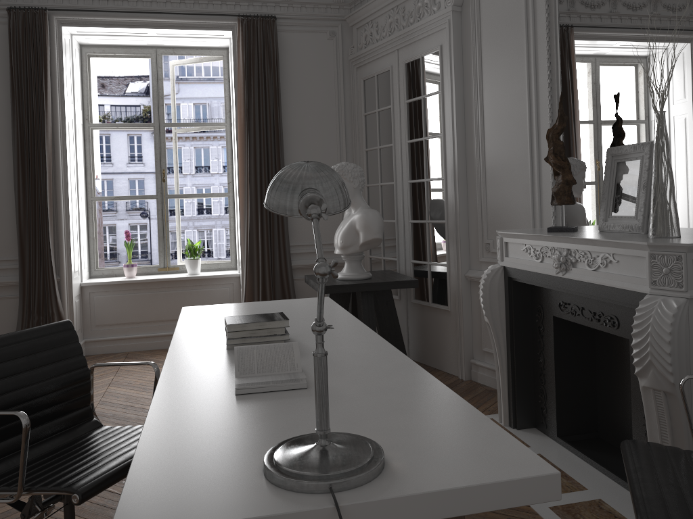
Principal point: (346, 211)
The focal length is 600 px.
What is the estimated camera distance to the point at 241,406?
68.8 inches

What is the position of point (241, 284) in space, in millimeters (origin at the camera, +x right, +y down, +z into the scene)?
(-1011, 710, 5748)

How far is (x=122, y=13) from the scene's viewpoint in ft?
17.7

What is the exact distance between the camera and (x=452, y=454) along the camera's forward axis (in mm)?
1363

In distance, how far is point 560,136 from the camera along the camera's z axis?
3.53 metres

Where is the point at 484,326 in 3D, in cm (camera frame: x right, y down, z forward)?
(100, 83, 430)

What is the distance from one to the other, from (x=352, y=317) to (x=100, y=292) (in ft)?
11.6

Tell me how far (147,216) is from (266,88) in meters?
4.10

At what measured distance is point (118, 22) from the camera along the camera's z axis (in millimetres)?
5375

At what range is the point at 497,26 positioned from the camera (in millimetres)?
4084

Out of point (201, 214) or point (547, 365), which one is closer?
point (547, 365)

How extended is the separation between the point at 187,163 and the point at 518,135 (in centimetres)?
612

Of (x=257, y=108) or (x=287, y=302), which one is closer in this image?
(x=287, y=302)

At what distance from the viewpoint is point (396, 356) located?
2.26 metres

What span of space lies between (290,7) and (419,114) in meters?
1.84

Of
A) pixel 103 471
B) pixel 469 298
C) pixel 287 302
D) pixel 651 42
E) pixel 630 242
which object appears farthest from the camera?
pixel 469 298

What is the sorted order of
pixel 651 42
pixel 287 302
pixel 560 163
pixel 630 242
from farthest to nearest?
pixel 287 302 → pixel 560 163 → pixel 651 42 → pixel 630 242

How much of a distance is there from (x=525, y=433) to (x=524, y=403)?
0.54 feet

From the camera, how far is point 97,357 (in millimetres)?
5563

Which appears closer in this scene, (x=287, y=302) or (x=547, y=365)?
(x=547, y=365)

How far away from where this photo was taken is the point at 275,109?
557 cm

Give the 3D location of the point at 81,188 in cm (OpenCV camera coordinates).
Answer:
(-255, -21, 576)

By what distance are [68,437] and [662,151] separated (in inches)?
101
